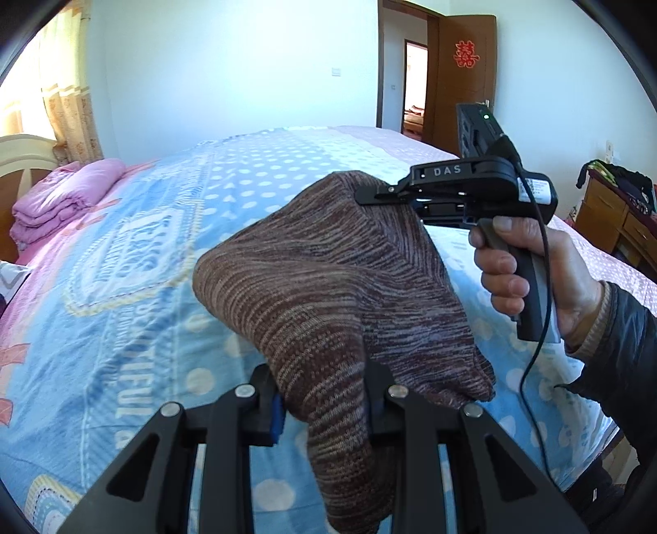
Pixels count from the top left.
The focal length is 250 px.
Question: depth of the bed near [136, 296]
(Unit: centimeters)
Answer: 30.0

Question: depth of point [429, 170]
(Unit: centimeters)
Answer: 13.2

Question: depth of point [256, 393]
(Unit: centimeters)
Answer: 7.6

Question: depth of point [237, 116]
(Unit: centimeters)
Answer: 171.0

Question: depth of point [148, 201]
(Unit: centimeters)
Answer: 56.6

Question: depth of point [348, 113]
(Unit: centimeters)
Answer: 196.4

